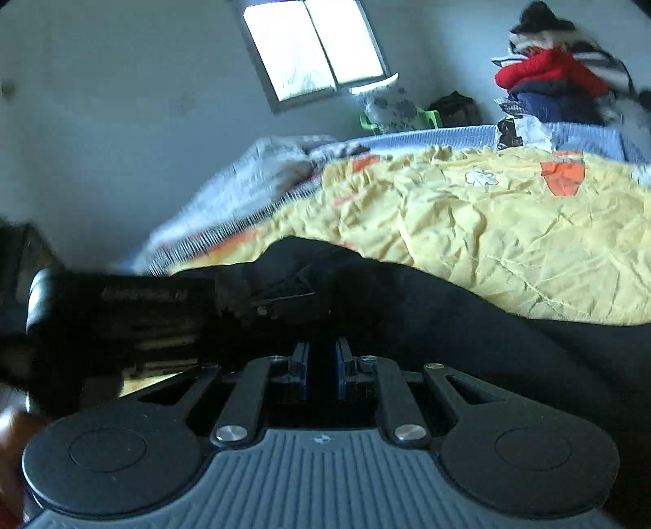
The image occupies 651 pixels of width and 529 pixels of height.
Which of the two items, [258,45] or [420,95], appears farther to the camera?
[420,95]

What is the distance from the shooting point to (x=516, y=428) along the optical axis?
51mm

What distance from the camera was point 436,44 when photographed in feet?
6.720

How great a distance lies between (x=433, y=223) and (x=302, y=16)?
7.984ft

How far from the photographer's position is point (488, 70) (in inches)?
71.46

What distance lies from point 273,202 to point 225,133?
1244mm

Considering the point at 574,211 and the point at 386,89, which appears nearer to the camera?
the point at 574,211

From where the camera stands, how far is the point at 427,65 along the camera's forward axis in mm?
2231

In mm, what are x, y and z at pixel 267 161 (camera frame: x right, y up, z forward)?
(-200, 392, 1018)

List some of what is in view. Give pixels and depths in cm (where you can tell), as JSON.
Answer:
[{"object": "bed", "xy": [509, 261], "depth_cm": 24.6}, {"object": "black pants", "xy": [468, 338]}]

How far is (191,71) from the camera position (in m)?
1.567

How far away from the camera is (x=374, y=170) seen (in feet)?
2.173

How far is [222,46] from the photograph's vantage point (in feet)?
5.223

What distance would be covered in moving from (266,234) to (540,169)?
50.3 centimetres

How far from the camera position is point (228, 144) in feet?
5.997

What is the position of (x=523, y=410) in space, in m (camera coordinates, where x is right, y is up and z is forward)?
(0.049, -0.034, 0.057)

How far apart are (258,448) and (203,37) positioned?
2.362 meters

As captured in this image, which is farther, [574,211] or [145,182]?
[145,182]
